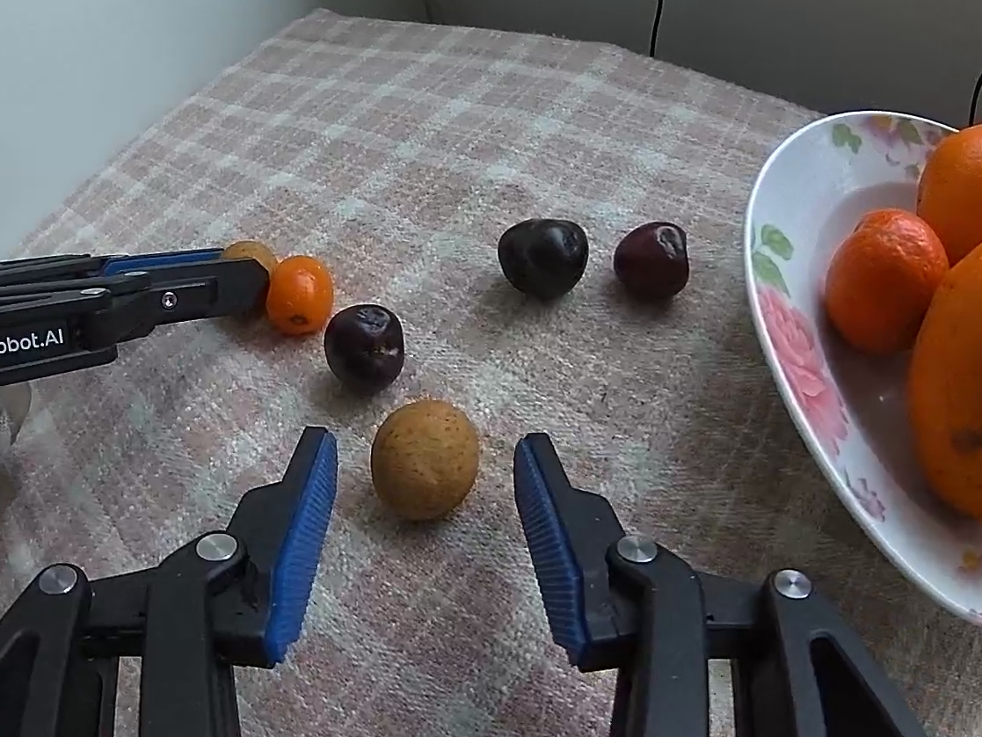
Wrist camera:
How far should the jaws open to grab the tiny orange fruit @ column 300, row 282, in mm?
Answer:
Somewhere near 22 mm.
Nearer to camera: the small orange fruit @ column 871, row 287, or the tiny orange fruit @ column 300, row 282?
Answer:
The nearer one is the small orange fruit.
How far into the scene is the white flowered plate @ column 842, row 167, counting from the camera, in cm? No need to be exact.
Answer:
The camera is 14 cm from the white flowered plate @ column 842, row 167.
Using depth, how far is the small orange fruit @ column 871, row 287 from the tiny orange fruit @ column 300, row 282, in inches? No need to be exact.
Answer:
7 in
